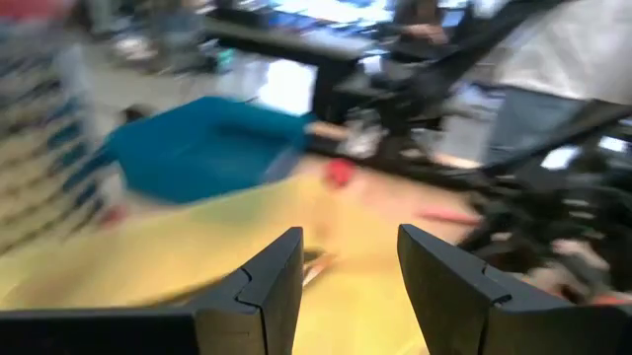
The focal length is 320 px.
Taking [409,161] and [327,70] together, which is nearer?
[409,161]

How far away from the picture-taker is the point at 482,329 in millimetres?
60

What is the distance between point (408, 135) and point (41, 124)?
469mm

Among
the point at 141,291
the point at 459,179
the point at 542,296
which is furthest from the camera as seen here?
the point at 459,179

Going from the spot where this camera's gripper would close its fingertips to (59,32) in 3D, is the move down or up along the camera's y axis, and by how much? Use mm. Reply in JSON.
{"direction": "up", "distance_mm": 120}

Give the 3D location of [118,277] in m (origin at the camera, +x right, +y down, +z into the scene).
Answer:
(-0.156, 0.075, 0.246)

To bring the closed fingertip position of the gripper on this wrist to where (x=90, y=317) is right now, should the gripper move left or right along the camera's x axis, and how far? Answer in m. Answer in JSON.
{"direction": "left", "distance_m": 0.036}

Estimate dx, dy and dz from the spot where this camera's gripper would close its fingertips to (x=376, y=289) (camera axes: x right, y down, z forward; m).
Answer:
(0.046, 0.086, 0.198)

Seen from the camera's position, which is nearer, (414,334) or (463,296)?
(463,296)

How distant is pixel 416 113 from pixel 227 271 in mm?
367

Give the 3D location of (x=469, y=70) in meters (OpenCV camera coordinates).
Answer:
(0.212, -0.155, 0.447)

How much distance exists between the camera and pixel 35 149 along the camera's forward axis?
0.699ft

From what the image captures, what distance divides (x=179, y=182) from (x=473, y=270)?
338mm

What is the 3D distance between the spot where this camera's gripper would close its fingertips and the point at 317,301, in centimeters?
19.5

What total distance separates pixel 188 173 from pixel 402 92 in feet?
1.115

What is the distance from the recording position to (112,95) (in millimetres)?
2988

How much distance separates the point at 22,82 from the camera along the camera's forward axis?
196 mm

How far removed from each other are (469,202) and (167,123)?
481 millimetres

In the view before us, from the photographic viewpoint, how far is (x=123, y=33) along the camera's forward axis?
3.893m

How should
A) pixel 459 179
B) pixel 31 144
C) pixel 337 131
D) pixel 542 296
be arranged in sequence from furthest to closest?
1. pixel 337 131
2. pixel 459 179
3. pixel 31 144
4. pixel 542 296

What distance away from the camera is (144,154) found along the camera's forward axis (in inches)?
13.51

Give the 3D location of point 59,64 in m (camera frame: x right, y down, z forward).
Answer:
(-0.179, -0.080, 0.218)

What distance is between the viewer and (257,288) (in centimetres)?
6.4

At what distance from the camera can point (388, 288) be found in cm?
31.2

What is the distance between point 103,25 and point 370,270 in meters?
4.935

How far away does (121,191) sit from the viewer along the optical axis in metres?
0.372
